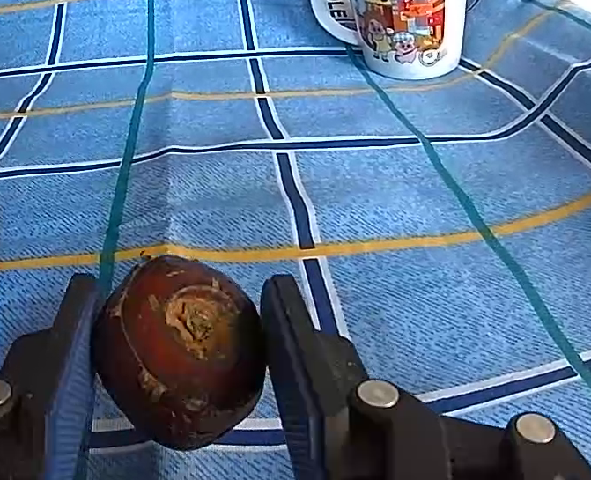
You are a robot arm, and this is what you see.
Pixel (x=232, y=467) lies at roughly 13.3 centimetres from the camera.
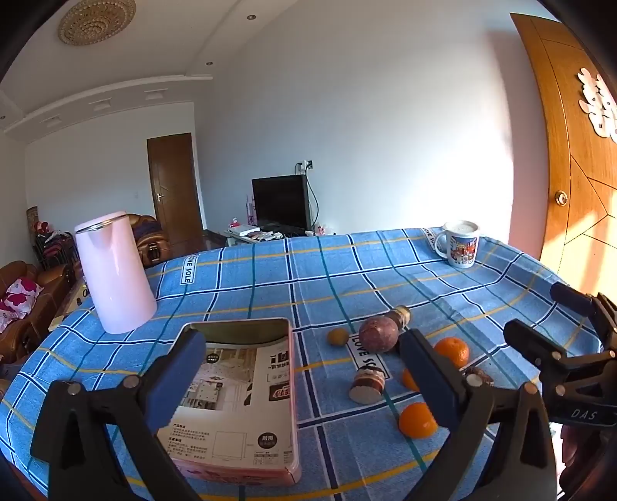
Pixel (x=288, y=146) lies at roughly 190.1 centimetres from the camera.
